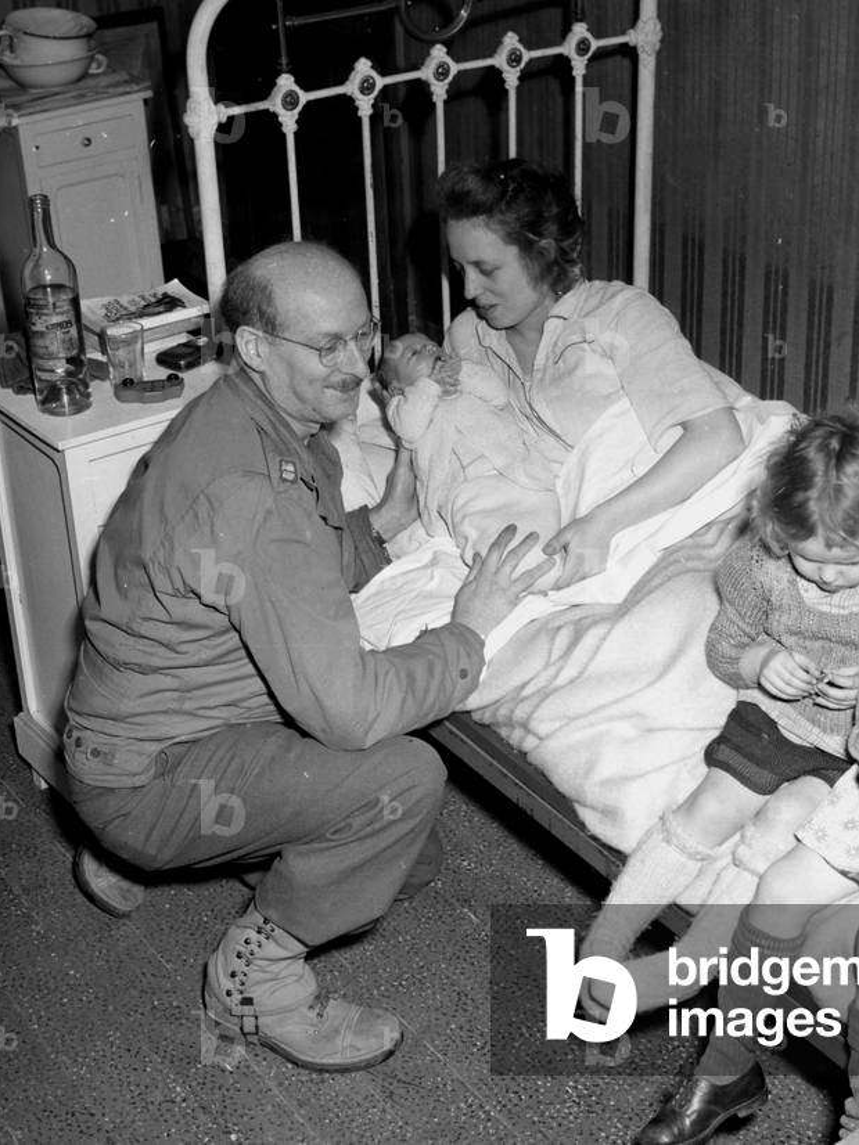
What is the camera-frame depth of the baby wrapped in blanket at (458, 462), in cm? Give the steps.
Edges: (408, 334), (481, 551)
True size across the line of sight ≈ 36.8 cm
Apparent size = √((481 - 408)² + (551 - 334)²) = 229 px
Focal length ≈ 1650 px
Depth = focal length × true size / apparent size = 1650 × 36.8 / 229 = 265.2 cm
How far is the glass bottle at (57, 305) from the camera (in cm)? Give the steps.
Edges: (39, 193), (63, 416)
True size across the line of sight ≈ 36.7 cm
Apparent size = √((63 - 39)² + (416 - 193)²) = 224 px
Depth = focal length × true size / apparent size = 1650 × 36.7 / 224 = 270.3 cm
